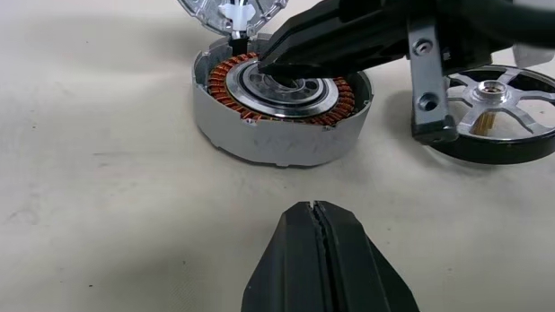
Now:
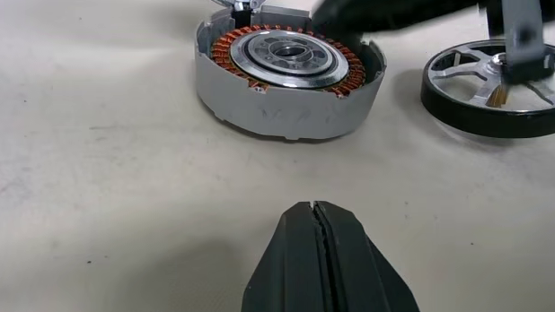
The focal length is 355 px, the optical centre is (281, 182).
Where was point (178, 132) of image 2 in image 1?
[175, 158]
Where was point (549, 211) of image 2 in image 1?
[527, 235]
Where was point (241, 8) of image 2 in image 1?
[238, 36]
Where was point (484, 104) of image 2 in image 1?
[468, 131]
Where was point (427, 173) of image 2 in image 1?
[412, 198]
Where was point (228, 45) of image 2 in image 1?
[224, 73]
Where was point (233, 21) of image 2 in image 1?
[231, 48]
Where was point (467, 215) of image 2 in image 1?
[447, 240]
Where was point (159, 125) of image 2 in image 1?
[158, 151]
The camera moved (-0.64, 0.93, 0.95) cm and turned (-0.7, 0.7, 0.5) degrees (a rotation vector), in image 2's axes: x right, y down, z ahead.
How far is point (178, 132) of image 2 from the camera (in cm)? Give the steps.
Same point in image 1: (175, 158)
Lens distortion: small
Corrected for the turn = (175, 158) rotated by (0.7, -0.7, -0.5) degrees = (170, 154)
Shift in y = 154 - 132 = 22 px
Pixels from centre = 154 - 182 = -28 px
Depth = (focal length * move down - pixels from centre * move ahead) / shift = (355 * 0.93 - (-28) * 0.95) / 22 = (330.15 - (-26.6)) / 22 = 356.75 / 22 = 16.2 cm
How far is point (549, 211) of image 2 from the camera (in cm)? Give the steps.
Same point in image 1: (527, 235)
Lens distortion: small
Corrected for the turn = (527, 235) rotated by (0.7, -0.7, -0.5) degrees = (521, 228)
Shift in x = 521 - 549 = -28 px
Pixels from centre = 521 - 281 = 240 px
Depth = (focal length * move right - pixels from centre * move ahead) / shift = (355 * (-0.64) - 240 * 0.95) / (-28) = (-227.2 - 228) / (-28) = -455.2 / (-28) = 16.3 cm
